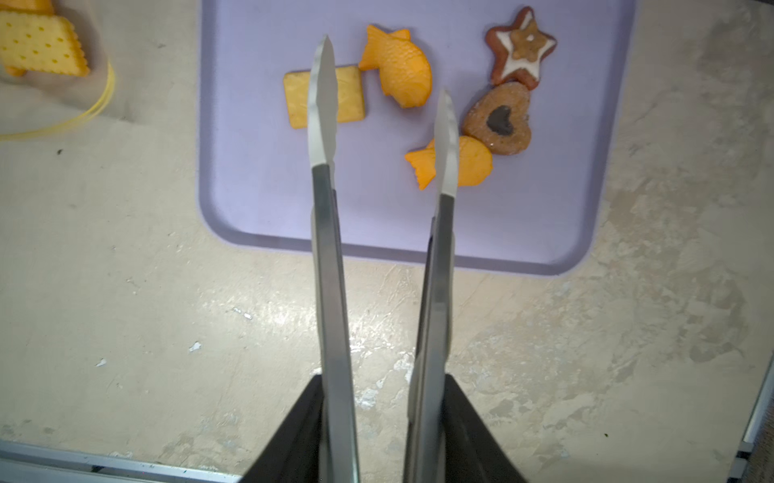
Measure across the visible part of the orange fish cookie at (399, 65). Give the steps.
Real size ≈ 6.3 cm
Opposite edges: (367, 32), (429, 96)
Apparent size = √((429 − 367)² + (96 − 32)²) = 89 px
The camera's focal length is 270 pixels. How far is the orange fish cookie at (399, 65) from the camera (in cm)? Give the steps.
Distance from the camera = focal length × real size ÷ apparent size = 270 × 6.3 ÷ 89 = 19.1 cm
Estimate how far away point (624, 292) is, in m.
0.240
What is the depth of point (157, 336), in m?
0.232
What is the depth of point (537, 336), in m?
0.242
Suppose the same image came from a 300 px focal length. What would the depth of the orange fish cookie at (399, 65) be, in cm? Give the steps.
Distance from the camera = focal length × real size ÷ apparent size = 300 × 6.3 ÷ 89 = 21.2 cm
